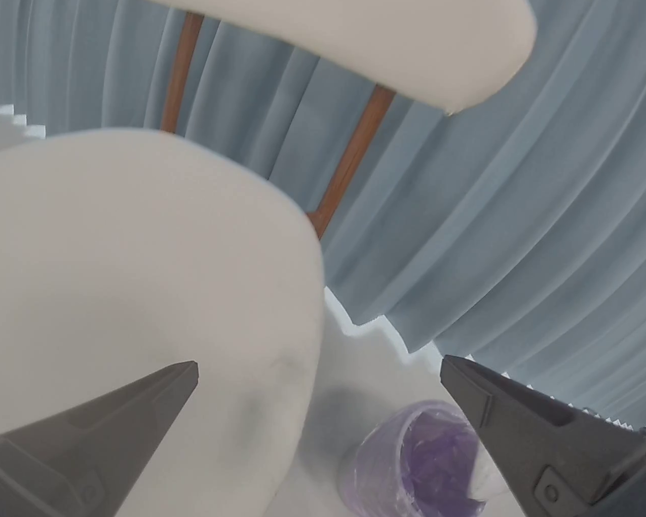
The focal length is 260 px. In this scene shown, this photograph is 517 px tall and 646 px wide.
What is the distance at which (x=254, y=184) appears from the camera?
326 millimetres

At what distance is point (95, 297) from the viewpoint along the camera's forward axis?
141 mm

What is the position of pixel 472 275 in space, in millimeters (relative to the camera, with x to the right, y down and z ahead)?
(381, 49, 621)

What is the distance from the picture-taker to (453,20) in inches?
6.26

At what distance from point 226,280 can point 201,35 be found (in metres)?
0.544

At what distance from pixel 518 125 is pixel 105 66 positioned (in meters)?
1.017

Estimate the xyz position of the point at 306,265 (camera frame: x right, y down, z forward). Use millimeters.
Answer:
(-16, 7, 259)

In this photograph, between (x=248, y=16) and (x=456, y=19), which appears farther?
(x=248, y=16)

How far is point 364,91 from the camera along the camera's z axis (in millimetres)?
433

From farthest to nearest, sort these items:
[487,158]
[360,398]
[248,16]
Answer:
[360,398] → [487,158] → [248,16]

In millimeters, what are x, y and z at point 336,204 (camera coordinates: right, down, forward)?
(21, -83, 398)

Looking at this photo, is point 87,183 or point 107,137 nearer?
point 87,183

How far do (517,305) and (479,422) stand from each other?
745mm

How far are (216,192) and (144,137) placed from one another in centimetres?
14.4

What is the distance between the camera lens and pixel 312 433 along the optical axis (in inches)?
21.24

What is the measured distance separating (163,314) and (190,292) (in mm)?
28

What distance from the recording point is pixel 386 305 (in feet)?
2.539

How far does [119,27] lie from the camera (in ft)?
1.256

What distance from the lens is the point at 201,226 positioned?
0.765ft

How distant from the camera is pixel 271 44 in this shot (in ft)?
1.373

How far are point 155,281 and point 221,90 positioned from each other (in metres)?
0.499

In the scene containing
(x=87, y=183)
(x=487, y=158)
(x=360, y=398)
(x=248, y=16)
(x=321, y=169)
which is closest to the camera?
(x=87, y=183)

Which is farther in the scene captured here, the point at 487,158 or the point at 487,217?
the point at 487,217
